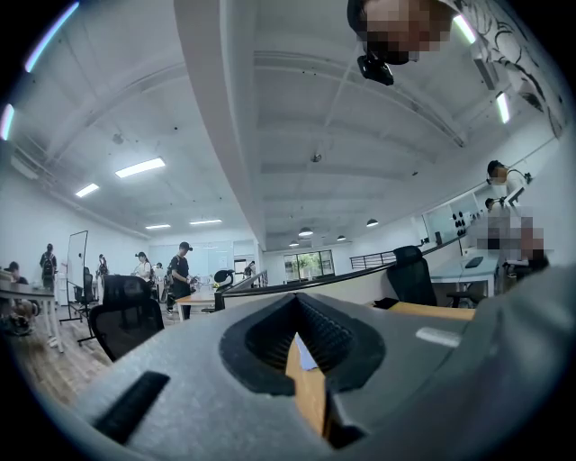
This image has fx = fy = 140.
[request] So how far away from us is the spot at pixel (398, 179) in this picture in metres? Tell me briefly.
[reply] From where the picture was taken, the spot at pixel (398, 179) is about 4.14 metres away.
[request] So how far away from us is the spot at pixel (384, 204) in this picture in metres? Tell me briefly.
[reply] From where the picture was taken, the spot at pixel (384, 204) is about 5.14 metres away.
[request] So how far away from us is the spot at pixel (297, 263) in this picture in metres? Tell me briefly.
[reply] From where the picture was taken, the spot at pixel (297, 263) is about 6.38 metres away.
